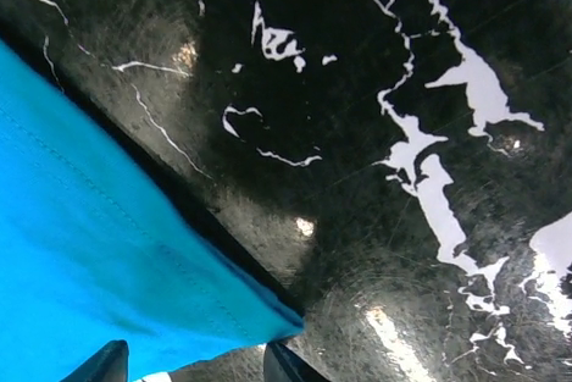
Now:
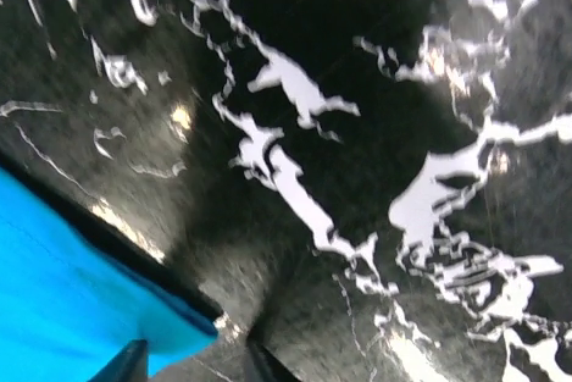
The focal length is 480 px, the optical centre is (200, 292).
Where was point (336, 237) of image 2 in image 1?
[463, 253]
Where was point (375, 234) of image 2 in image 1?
[506, 257]
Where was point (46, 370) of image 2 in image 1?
[97, 338]
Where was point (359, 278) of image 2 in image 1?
[471, 296]
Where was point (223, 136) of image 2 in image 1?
[377, 132]
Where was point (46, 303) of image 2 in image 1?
[117, 275]
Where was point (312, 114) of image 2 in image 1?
[489, 123]
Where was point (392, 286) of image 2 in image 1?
[504, 308]
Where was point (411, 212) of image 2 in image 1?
[556, 241]
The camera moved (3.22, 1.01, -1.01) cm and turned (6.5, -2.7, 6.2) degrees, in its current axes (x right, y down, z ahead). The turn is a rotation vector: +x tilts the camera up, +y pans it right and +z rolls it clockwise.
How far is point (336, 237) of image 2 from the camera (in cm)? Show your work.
In image 1: (463, 253)
Lens distortion: small
With the camera's turn undone = (463, 253) rotated by (-6.5, 2.7, -6.2) degrees = (488, 277)
Parallax in x = 488 - 336 = 152 px
Pixels from centre = 488 - 200 = 288 px
Depth = (focal length * move right - pixels from centre * move ahead) / parallax = (480 * 3.22 - 288 * (-1.01)) / 152 = (1545.6 - (-290.88)) / 152 = 1836.48 / 152 = 12.1 cm
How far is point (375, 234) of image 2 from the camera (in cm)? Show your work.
In image 1: (506, 257)
Lens distortion: small
With the camera's turn undone = (506, 257) rotated by (-6.5, 2.7, -6.2) degrees = (534, 276)
Parallax in x = 534 - 375 = 159 px
Pixels from centre = 534 - 200 = 334 px
Depth = (focal length * move right - pixels from centre * move ahead) / parallax = (480 * 3.22 - 334 * (-1.01)) / 159 = (1545.6 - (-337.34)) / 159 = 1882.94 / 159 = 11.8 cm
